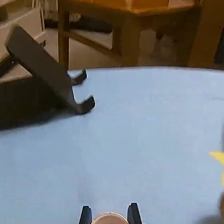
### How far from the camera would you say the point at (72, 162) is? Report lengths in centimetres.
About 17.4 cm.

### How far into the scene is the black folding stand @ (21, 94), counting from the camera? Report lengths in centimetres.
Its depth is about 21.6 cm.

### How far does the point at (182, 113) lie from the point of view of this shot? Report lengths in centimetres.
It's 22.7 cm away.

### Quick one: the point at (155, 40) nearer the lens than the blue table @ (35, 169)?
No

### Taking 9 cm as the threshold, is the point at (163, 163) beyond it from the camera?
Yes

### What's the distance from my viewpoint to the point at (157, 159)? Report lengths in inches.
7.1 in.

